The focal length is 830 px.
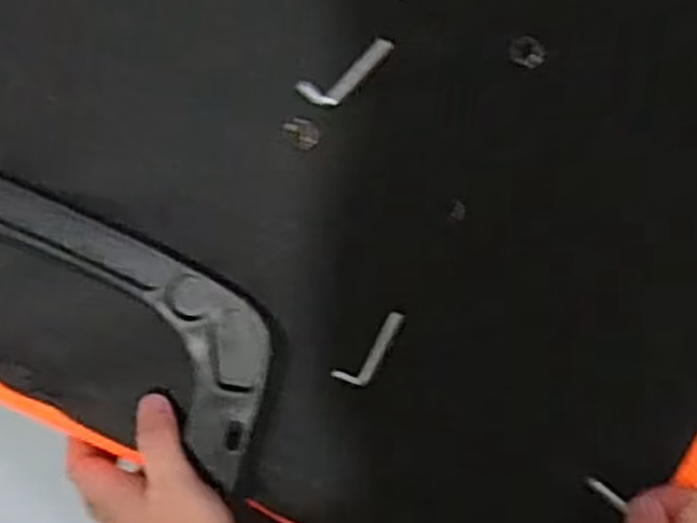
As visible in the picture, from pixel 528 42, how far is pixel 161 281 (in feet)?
0.70

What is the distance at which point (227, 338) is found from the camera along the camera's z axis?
407mm

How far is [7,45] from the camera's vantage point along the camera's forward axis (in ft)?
1.27

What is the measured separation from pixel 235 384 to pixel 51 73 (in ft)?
0.58

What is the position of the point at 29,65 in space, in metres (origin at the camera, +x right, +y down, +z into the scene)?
(-0.153, -0.094, 0.392)

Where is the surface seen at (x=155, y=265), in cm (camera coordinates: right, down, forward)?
(-9.6, 0.2, 40.9)

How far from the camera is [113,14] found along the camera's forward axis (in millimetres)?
397

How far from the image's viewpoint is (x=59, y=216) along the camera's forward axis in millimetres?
403

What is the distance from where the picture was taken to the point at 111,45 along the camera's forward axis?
1.313ft

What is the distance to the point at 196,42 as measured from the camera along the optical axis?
408 millimetres

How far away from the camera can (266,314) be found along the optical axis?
412 millimetres

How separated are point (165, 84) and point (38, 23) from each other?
65 millimetres

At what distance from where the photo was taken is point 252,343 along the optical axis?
407mm

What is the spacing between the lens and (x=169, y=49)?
0.41 meters

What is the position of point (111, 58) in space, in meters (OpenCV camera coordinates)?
(-0.116, -0.099, 0.401)

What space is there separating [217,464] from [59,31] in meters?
0.22

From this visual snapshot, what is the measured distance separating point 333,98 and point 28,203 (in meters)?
0.16

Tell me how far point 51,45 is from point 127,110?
0.152 ft
